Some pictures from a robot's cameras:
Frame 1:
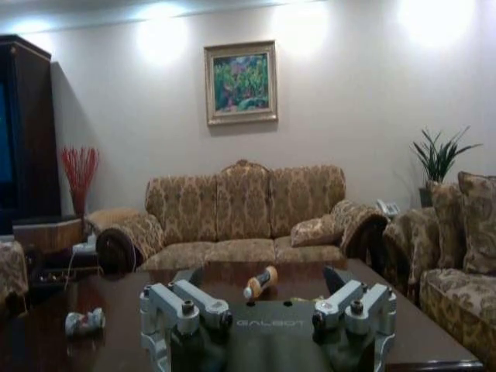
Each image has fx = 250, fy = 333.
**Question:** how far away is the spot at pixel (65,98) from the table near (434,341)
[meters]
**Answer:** 3.63

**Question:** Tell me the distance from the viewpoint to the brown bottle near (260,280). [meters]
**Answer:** 1.09

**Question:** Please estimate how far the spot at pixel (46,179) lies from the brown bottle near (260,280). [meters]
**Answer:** 2.85

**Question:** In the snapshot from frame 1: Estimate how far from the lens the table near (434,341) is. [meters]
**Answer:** 0.75

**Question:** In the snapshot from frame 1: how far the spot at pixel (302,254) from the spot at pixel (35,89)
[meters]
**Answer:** 3.01

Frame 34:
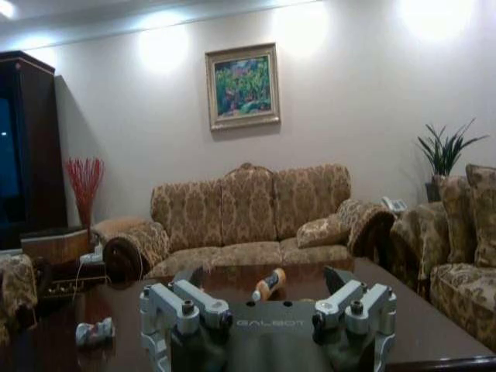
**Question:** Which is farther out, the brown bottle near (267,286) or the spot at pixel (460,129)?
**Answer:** spot at pixel (460,129)

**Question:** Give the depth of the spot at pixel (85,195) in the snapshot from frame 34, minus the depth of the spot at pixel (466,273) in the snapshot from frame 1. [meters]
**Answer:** 1.45

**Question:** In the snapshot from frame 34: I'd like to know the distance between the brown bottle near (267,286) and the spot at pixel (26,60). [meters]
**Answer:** 3.09

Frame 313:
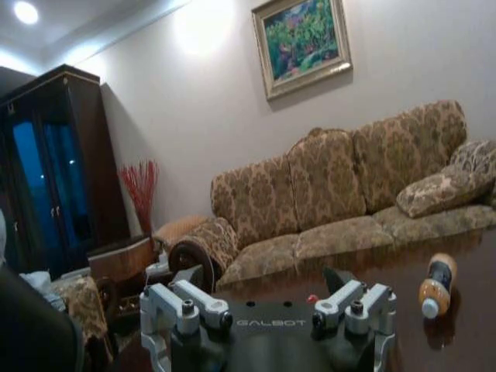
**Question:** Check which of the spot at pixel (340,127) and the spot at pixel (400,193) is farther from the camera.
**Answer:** spot at pixel (340,127)

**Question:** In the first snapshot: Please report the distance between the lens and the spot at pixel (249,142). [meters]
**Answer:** 2.83

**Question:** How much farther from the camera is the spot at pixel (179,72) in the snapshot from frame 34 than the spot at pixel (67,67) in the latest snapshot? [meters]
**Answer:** 0.46

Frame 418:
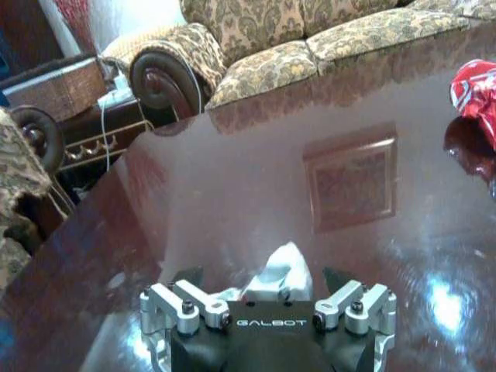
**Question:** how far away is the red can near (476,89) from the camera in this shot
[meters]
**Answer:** 0.33

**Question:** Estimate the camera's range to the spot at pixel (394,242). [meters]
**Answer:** 0.25

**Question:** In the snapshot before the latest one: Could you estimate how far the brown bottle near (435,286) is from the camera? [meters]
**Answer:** 0.62

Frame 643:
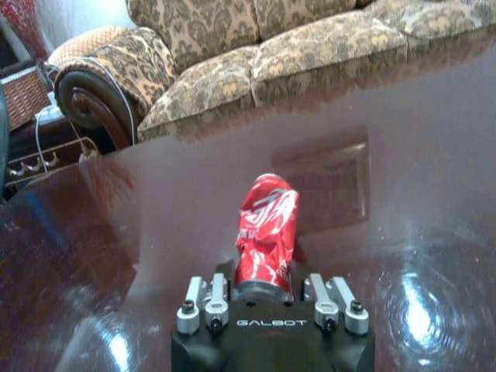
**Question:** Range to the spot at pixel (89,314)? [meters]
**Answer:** 0.31

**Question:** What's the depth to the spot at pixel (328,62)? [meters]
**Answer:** 0.88

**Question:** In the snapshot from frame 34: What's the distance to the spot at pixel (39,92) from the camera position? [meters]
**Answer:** 2.68

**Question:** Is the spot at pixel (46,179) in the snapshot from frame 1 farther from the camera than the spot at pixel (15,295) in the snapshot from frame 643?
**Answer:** yes

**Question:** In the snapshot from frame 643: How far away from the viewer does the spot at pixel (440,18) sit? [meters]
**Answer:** 0.84

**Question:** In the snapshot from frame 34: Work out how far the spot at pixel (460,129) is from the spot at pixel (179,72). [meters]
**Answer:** 3.11

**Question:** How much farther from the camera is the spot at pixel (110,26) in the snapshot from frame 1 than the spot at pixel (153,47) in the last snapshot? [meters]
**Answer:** 1.46

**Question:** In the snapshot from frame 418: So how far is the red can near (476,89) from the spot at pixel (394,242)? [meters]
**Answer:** 0.22

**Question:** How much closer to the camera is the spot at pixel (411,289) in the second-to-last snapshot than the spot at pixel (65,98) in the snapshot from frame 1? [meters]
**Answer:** 2.68

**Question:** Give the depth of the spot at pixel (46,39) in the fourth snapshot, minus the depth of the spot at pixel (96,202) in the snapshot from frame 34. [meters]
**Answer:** -1.01

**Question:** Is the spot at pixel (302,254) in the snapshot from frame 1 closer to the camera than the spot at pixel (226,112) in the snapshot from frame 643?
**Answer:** no

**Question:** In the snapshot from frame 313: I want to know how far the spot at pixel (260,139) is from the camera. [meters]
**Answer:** 2.47

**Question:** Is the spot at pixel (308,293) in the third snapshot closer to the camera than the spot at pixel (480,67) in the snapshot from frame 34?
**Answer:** yes

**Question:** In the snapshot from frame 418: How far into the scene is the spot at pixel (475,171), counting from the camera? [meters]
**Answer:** 0.29

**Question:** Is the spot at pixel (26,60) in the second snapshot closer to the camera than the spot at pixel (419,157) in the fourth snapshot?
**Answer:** no

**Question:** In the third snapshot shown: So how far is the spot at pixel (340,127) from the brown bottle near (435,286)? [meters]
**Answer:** 1.83

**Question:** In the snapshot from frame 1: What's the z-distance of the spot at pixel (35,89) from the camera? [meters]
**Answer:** 2.64

